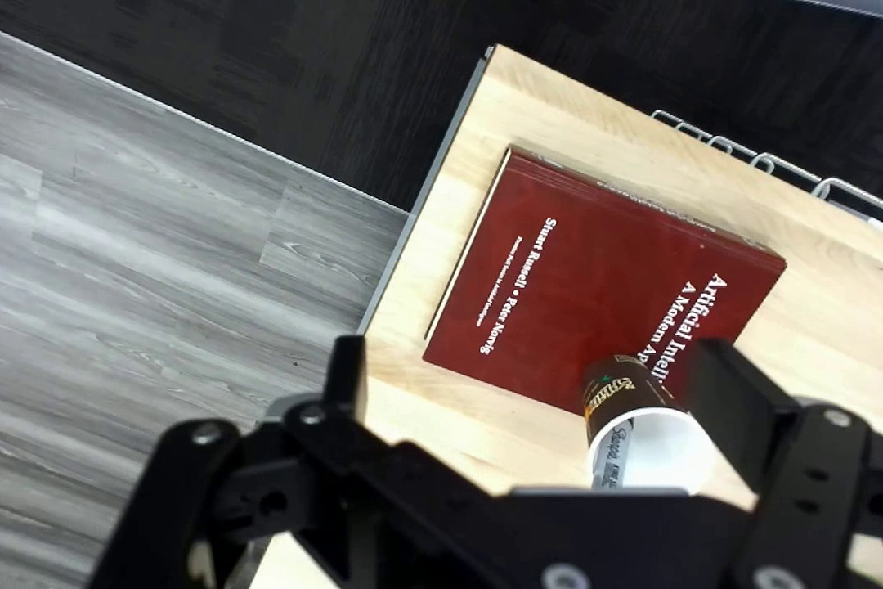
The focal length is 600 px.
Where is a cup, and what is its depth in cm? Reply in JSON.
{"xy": [652, 451], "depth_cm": 48.9}
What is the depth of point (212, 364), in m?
1.63
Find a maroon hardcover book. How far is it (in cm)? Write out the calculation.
Position in the image: (597, 276)
Edges: (563, 408), (646, 199)
Size in the image = √((646 - 563)² + (408 - 199)²) = 225 px
Real size ≈ 19.8 cm
Distance from the camera = focal length × real size / size in the image = 600 × 19.8 / 225 = 52.8 cm
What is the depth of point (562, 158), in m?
0.49
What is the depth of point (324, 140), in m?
1.35
